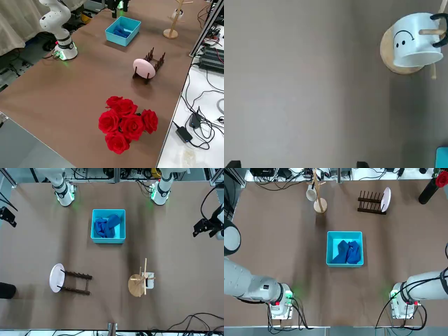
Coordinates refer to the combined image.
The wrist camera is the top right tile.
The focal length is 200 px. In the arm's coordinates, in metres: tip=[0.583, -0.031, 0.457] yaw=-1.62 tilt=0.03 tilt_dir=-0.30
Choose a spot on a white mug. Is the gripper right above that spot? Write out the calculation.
White mug: pixel (414, 40)
Where the gripper would land: (309, 101)
Offset right in the image ~ 0.207 m
Offset up in the image ~ 0.142 m
Image right, in the arm's axes = (cos(yaw), sin(yaw)) = (cos(-1.62), sin(-1.62)) = (-0.049, -0.999)
Image up, in the arm's axes = (-sin(yaw), cos(yaw)) = (0.999, -0.049)
Move = offset right * image right + offset up * image up = 0.207 * (-0.049, -0.999) + 0.142 * (0.999, -0.049) = (0.132, -0.214) m
Target = tip + move = (0.583, -0.031) + (0.132, -0.214) = (0.715, -0.245) m
Length of the move = sqrt(0.132**2 + (-0.214)**2) = 0.251 m
Lined up (within 0.02 m)? 0.251 >= 0.02, so no
